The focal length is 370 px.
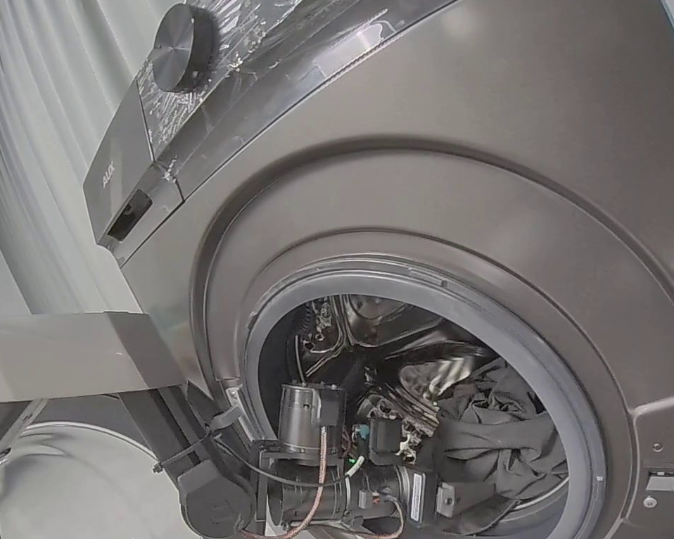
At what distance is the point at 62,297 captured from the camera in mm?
2115

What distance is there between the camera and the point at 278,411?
356 mm

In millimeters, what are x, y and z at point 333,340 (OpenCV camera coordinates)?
(-6, 124, 643)

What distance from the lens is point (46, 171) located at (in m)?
1.59

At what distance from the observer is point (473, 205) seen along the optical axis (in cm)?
17.4

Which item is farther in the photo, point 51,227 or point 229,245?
point 51,227

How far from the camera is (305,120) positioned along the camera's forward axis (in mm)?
200

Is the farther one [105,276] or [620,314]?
[105,276]

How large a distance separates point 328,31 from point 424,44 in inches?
1.87

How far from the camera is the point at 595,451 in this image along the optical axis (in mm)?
163

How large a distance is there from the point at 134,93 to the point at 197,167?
10.8cm

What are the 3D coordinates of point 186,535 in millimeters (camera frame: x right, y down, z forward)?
(-168, 292, 313)

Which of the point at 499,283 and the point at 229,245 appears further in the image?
the point at 229,245

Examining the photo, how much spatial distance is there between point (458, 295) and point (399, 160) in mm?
74

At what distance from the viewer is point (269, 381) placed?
13.49 inches

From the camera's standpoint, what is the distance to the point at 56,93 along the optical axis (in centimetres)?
129.0

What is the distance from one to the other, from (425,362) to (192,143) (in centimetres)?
47.1
